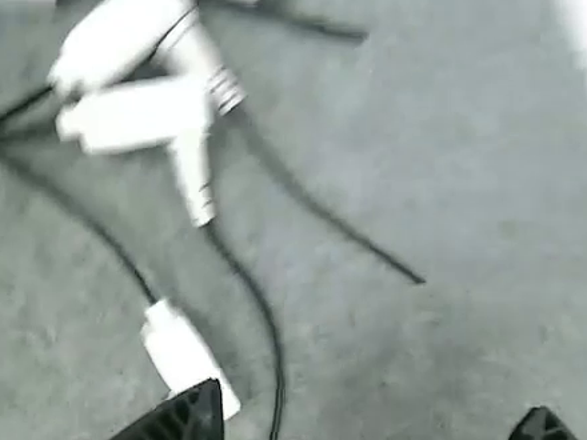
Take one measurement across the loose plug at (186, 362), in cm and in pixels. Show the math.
True size ≈ 2.4 cm
Edges: (162, 378), (209, 349)
Size in the image = √((209 - 162)² + (378 - 349)²) = 55 px
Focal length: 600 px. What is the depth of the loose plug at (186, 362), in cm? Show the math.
Distance = focal length × true size / size in the image = 600 × 2.4 / 55 = 26.2 cm
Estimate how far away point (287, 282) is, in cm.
28.8
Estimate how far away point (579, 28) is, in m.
0.327
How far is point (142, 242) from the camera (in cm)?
26.5
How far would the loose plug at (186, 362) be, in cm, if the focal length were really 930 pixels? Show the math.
Distance = focal length × true size / size in the image = 930 × 2.4 / 55 = 40.6 cm
